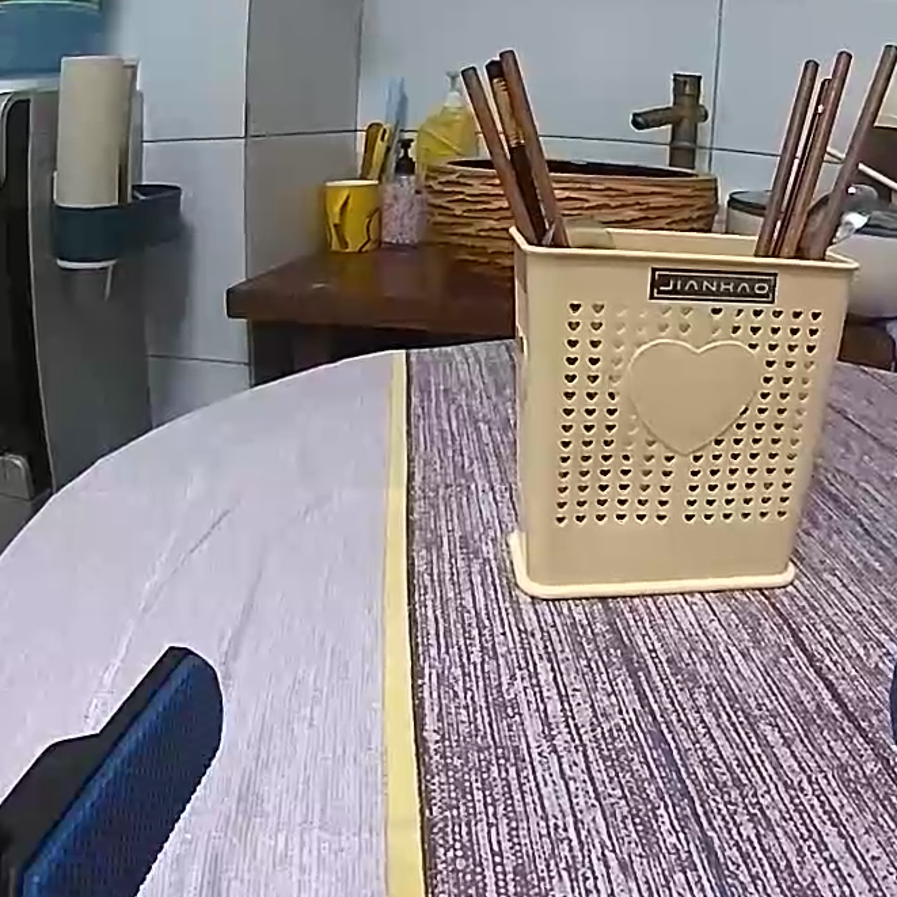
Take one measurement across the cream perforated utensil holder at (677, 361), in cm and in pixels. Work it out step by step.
True span ≈ 13.2 cm
Edge pixels: (517, 412), (821, 417)
Span in the image = √((821 - 517)² + (417 - 412)²) = 304 px
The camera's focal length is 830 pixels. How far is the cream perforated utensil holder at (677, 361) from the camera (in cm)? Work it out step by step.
Distance = focal length · true span / span in the image = 830 · 13.2 / 304 = 36.0 cm
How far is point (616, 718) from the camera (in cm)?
28.8
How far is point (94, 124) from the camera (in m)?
0.749
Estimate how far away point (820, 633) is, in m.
0.343
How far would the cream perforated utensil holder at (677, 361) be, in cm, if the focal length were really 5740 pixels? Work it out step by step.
Distance = focal length · true span / span in the image = 5740 · 13.2 / 304 = 249.2 cm
